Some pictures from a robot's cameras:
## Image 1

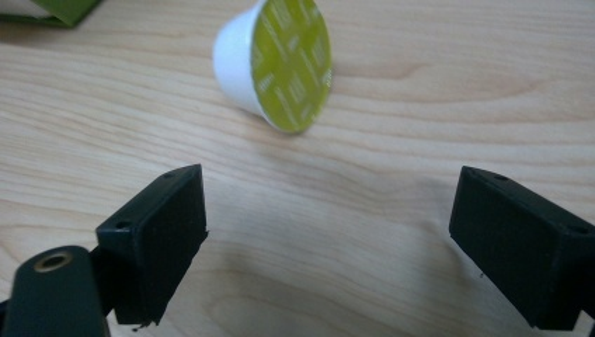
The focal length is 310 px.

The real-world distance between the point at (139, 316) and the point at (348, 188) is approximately 7.9 centimetres.
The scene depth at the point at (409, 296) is 9.6 centimetres.
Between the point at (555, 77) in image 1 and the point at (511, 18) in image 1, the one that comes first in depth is the point at (555, 77) in image 1.
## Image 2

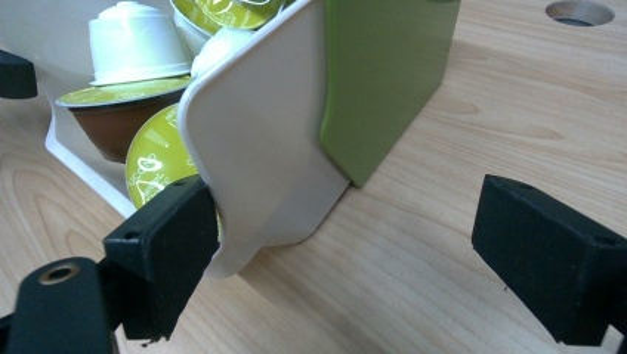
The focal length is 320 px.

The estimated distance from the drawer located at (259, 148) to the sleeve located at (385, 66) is 8.2 centimetres.
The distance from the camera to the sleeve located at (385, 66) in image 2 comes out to 14.3 centimetres.
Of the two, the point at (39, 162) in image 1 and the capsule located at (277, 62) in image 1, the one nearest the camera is the capsule located at (277, 62) in image 1.
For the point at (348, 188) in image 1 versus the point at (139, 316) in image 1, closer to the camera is the point at (139, 316) in image 1.
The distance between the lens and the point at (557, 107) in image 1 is 12.8 centimetres.
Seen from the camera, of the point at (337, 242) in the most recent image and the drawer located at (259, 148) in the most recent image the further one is the point at (337, 242) in the most recent image.
